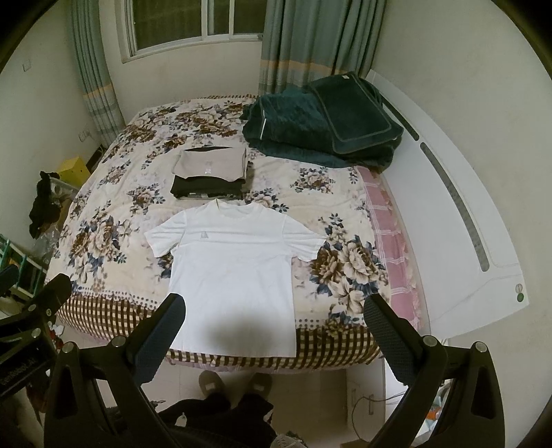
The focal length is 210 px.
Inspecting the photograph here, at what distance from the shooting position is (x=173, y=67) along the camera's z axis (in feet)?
4.682
